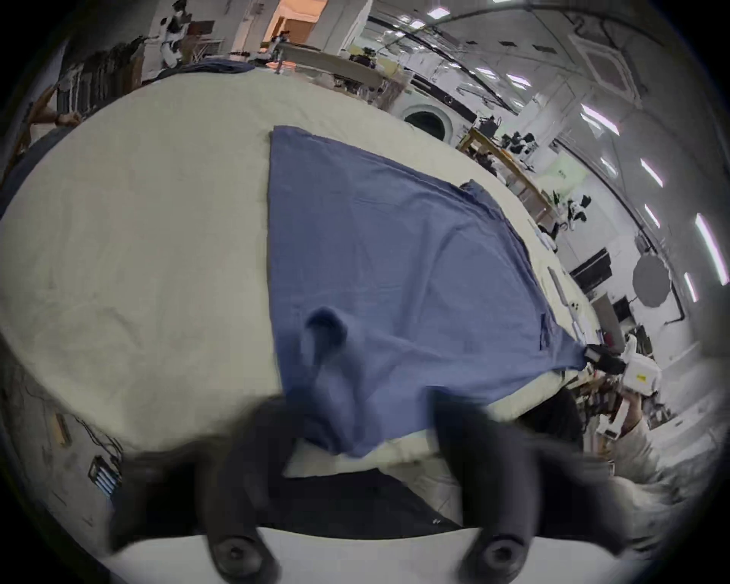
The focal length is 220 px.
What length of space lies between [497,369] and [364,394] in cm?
20.5

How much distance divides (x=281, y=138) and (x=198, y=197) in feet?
0.581

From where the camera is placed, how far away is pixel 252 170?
20.2 centimetres

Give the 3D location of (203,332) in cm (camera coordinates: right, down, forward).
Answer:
(-10.5, 2.6, 11.4)

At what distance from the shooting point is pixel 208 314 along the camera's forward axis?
121 mm

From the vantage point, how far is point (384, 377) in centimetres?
16.5

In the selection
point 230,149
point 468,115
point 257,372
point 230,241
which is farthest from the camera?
point 468,115

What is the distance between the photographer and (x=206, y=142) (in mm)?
188

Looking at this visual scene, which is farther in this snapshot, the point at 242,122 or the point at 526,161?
the point at 526,161

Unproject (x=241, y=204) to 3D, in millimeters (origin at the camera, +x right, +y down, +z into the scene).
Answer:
(-117, -83, 173)

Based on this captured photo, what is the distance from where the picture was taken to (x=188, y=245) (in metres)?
0.131

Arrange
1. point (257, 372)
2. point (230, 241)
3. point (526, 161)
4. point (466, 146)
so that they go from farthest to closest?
point (526, 161)
point (466, 146)
point (230, 241)
point (257, 372)

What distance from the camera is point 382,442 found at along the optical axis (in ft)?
0.456

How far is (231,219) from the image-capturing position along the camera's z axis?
0.530 feet

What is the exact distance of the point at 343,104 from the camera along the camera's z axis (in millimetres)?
537

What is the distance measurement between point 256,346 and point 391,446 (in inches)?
4.96

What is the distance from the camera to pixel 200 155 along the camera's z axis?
0.574ft

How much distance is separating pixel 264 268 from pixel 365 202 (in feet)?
0.548

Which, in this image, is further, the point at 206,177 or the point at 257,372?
the point at 206,177

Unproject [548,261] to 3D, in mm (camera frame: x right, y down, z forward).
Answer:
(798, -136, 720)

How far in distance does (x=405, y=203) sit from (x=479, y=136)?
1700 mm

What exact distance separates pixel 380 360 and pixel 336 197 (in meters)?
0.190

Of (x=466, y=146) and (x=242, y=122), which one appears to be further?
(x=466, y=146)
